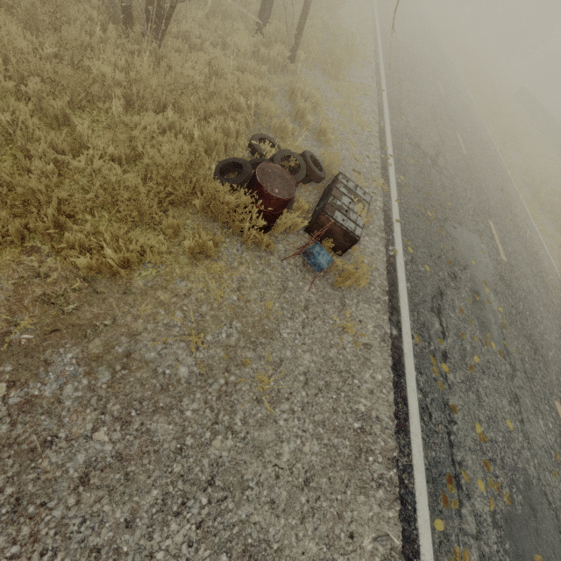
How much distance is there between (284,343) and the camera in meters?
3.52

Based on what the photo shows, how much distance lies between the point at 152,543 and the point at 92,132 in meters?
4.69

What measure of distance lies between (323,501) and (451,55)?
29.9m

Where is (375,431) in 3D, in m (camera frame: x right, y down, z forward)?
(1.19, 1.89, 3.51)

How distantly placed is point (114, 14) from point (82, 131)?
10.5 ft

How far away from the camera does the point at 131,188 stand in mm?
3098

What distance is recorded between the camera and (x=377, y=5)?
1598cm

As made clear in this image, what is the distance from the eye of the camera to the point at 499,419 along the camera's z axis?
4.36m

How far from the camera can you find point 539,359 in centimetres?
572

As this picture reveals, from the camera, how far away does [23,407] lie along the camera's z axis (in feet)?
7.59

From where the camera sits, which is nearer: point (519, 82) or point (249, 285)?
point (249, 285)

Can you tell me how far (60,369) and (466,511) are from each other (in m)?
4.74

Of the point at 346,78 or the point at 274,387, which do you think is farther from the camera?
the point at 346,78

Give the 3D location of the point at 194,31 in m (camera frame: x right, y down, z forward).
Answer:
(-1.75, -5.05, 5.68)

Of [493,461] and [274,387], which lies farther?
[493,461]

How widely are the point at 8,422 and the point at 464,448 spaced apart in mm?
5057

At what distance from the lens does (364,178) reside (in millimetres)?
6387

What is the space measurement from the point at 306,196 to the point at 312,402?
346cm

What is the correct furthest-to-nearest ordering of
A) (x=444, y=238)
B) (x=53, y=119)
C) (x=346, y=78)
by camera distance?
1. (x=346, y=78)
2. (x=444, y=238)
3. (x=53, y=119)

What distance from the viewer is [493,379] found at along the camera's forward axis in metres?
4.75

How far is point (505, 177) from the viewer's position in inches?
453

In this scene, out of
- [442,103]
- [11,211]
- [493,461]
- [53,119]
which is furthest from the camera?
[442,103]
